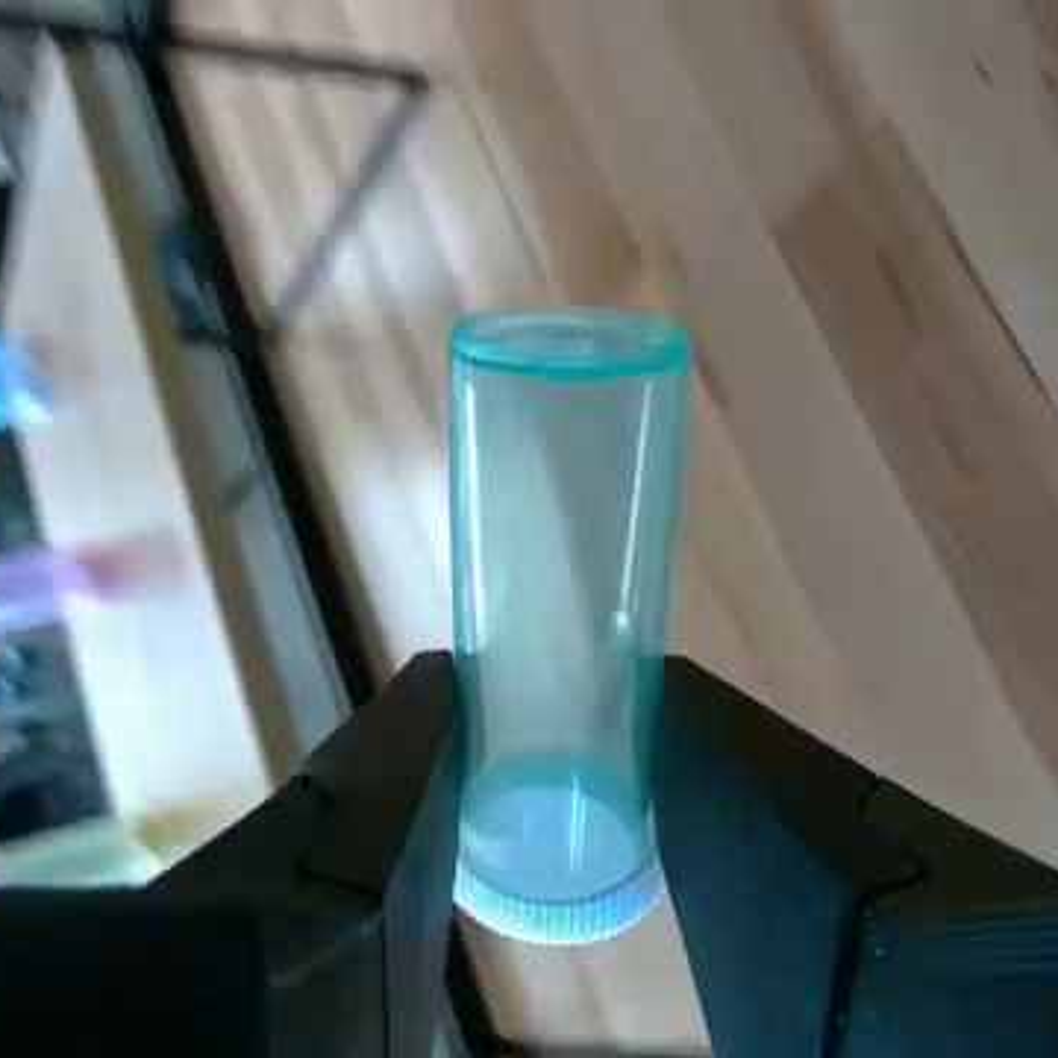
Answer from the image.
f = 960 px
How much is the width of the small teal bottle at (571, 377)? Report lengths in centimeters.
Approximately 2.0 cm
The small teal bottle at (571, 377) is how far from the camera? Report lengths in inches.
Approximately 3.3 in
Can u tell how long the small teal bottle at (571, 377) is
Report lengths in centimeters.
Approximately 6.5 cm
